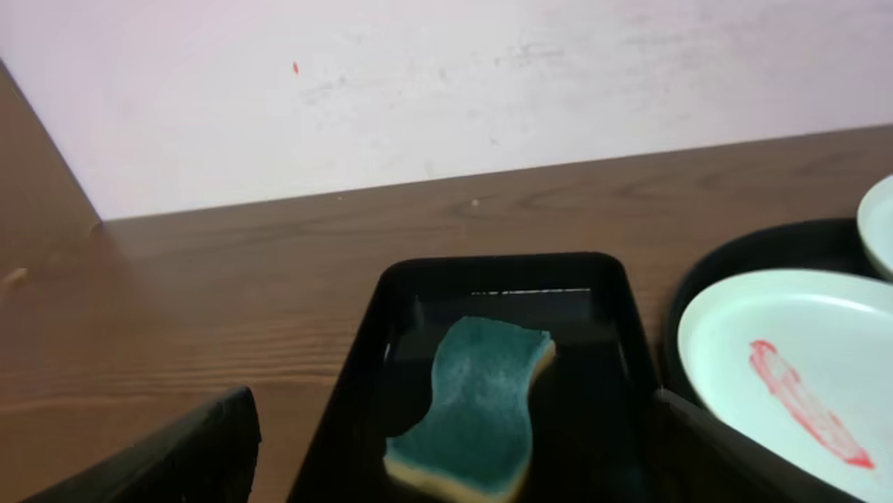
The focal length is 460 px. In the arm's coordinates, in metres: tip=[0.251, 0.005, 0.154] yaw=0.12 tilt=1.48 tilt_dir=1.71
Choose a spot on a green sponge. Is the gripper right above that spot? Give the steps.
Green sponge: pixel (461, 456)
Going straight down, the gripper lands: below the picture
Gap right in the picture ≈ -0.011 m
Gap up in the picture ≈ 0.080 m
Picture right, in the arm's axes = (cos(yaw), sin(yaw)) = (cos(0.12), sin(0.12)) = (0.993, 0.120)
Picture up, in the arm's axes = (-sin(yaw), cos(yaw)) = (-0.120, 0.993)
Move = gap right · picture right + gap up · picture up = -0.011 · (0.993, 0.120) + 0.080 · (-0.120, 0.993) = (-0.021, 0.078) m
Target = tip + move = (0.251, 0.005) + (-0.021, 0.078) = (0.230, 0.083) m
Distance to move = √((-0.021)² + 0.078²) = 0.081 m
Lined up (within 0.02 m)? 0.081 ≥ 0.02, so no
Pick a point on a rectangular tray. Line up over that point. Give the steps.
Rectangular tray: pixel (563, 294)
Going straight down, the gripper lands: below the picture
Gap right in the picture ≈ 0.072 m
Gap up in the picture ≈ 0.232 m
Picture right, in the arm's axes = (cos(yaw), sin(yaw)) = (cos(0.12), sin(0.12)) = (0.993, 0.120)
Picture up, in the arm's axes = (-sin(yaw), cos(yaw)) = (-0.120, 0.993)
Move = gap right · picture right + gap up · picture up = 0.072 · (0.993, 0.120) + 0.232 · (-0.120, 0.993) = (0.044, 0.239) m
Target = tip + move = (0.251, 0.005) + (0.044, 0.239) = (0.295, 0.244) m
Distance to move = √(0.044² + 0.239²) = 0.243 m
Lined up before moving (within 0.02 m)? 0.243 ≥ 0.02, so no
